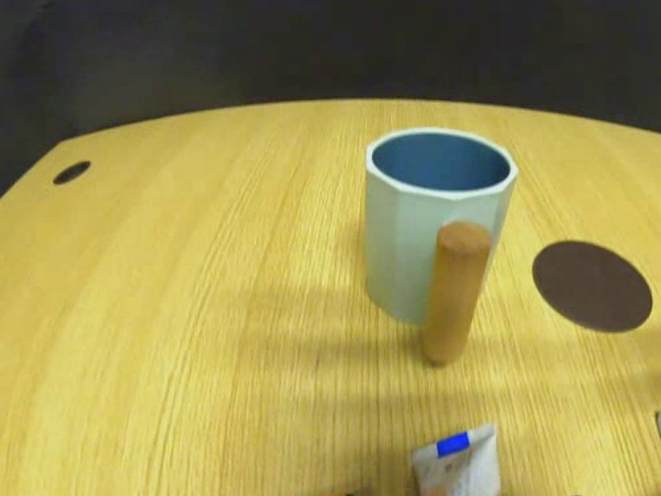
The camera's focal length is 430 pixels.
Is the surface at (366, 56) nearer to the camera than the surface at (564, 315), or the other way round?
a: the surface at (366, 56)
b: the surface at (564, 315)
b
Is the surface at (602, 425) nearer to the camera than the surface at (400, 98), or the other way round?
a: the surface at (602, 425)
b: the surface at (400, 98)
a
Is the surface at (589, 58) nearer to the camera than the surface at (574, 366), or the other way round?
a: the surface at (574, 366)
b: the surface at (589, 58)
a
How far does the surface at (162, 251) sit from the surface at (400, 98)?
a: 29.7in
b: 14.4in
b
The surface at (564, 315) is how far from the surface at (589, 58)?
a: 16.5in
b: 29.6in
a
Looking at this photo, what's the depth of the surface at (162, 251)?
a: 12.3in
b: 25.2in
a
